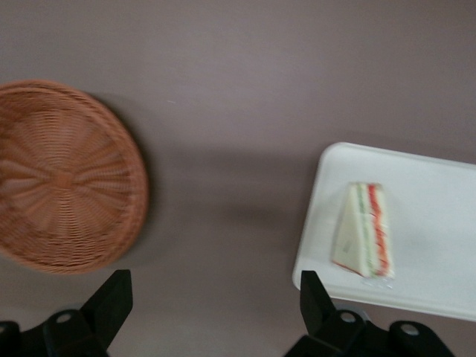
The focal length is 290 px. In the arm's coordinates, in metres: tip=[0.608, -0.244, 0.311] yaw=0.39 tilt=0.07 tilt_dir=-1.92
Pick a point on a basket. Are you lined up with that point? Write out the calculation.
Basket: at (75, 193)
Going straight down, the gripper lands at: (239, 174)
Error right in the picture ≈ -0.266 m
Error up in the picture ≈ -0.027 m
Picture right, in the arm's axes = (cos(yaw), sin(yaw)) = (cos(0.39), sin(0.39)) = (0.925, 0.380)
Picture up, in the arm's axes = (-sin(yaw), cos(yaw)) = (-0.380, 0.925)
Move = error right × picture right + error up × picture up = -0.266 × (0.925, 0.380) + (-0.027) × (-0.380, 0.925) = (-0.236, -0.126) m
Goal = tip + move = (0.608, -0.244) + (-0.236, -0.126) = (0.372, -0.370) m
Length of the move = √((-0.236)² + (-0.126)²) = 0.268 m
Lined up (within 0.02 m)? 0.268 ≥ 0.02, so no
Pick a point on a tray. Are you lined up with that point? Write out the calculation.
Tray: at (430, 193)
Going straight down, the gripper lands at: (239, 174)
Error right in the picture ≈ 0.305 m
Error up in the picture ≈ -0.032 m
Picture right, in the arm's axes = (cos(yaw), sin(yaw)) = (cos(0.39), sin(0.39)) = (0.925, 0.380)
Picture up, in the arm's axes = (-sin(yaw), cos(yaw)) = (-0.380, 0.925)
Move = error right × picture right + error up × picture up = 0.305 × (0.925, 0.380) + (-0.032) × (-0.380, 0.925) = (0.294, 0.086) m
Goal = tip + move = (0.608, -0.244) + (0.294, 0.086) = (0.902, -0.158) m
Length of the move = √(0.294² + 0.086²) = 0.306 m
Lined up (within 0.02 m)? 0.306 ≥ 0.02, so no
